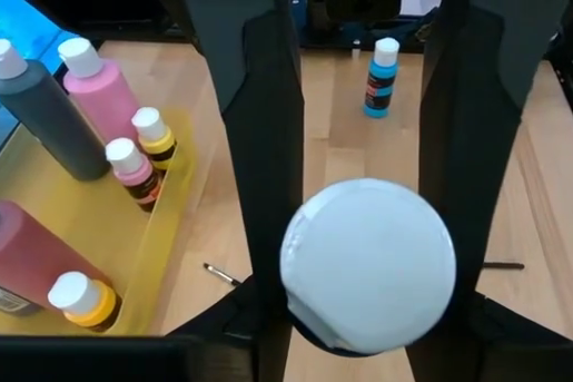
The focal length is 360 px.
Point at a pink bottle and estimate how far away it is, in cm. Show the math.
Position in the image: (95, 79)
Edge pixels: (78, 105), (124, 76)
Size in the image = √((124 - 78)² + (105 - 76)²) = 54 px
Real size ≈ 4.9 cm
Depth = focal length · real size / size in the image = 360 · 4.9 / 54 = 32.7 cm
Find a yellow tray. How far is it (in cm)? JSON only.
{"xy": [89, 212], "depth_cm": 42.2}
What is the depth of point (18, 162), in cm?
45.5
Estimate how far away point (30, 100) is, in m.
0.33
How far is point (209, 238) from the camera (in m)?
0.40
